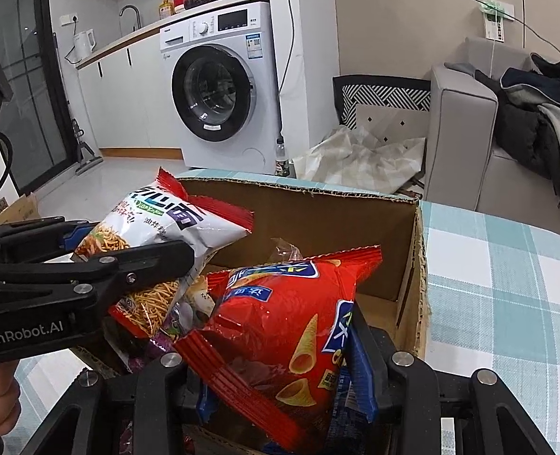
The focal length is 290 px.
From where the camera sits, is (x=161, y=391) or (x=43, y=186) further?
(x=43, y=186)

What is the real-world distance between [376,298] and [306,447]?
0.20 metres

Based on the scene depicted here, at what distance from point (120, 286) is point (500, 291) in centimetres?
34.4

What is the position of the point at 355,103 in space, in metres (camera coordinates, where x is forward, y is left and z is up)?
(1.963, -0.552, 0.924)

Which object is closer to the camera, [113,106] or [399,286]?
[399,286]

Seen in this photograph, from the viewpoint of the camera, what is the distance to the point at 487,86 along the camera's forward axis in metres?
0.91

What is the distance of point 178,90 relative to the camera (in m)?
1.62

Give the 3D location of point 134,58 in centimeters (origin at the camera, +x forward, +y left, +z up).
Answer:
(169.5, 108.6, 125.9)

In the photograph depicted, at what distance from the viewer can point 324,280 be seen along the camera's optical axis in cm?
9.9

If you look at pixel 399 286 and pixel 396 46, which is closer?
pixel 399 286

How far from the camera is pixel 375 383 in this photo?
0.07 metres

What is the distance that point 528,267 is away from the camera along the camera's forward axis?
0.865ft

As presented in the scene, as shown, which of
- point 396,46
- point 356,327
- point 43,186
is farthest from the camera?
point 43,186

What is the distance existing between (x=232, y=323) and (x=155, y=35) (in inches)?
84.01

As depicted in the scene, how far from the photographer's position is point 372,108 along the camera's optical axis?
6.305ft

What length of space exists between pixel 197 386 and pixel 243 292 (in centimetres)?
3.3

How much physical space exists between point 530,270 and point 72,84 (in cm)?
325.4

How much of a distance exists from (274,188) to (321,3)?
74.39 inches

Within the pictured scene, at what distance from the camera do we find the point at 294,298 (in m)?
0.09

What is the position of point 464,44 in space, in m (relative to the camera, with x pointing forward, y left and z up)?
(1.384, -1.246, 1.255)

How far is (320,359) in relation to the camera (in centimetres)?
8.7

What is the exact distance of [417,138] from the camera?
1.79 meters

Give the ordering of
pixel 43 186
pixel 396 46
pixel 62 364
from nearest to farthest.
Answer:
pixel 62 364 < pixel 396 46 < pixel 43 186
